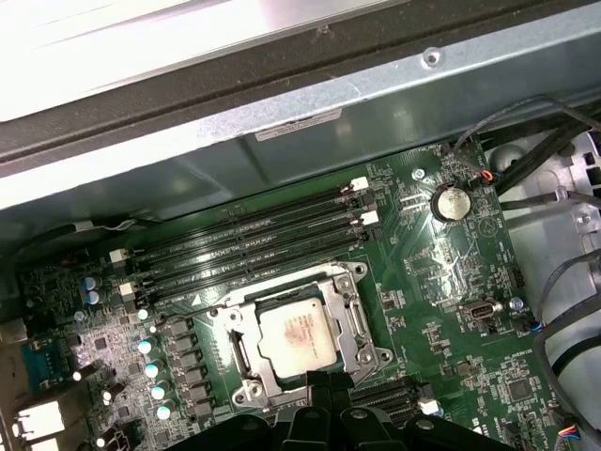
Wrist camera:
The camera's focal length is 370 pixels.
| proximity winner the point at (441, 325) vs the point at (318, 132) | the point at (318, 132) |
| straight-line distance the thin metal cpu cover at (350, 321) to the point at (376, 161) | 9.9 cm |
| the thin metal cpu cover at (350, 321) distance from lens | 22.3 cm |
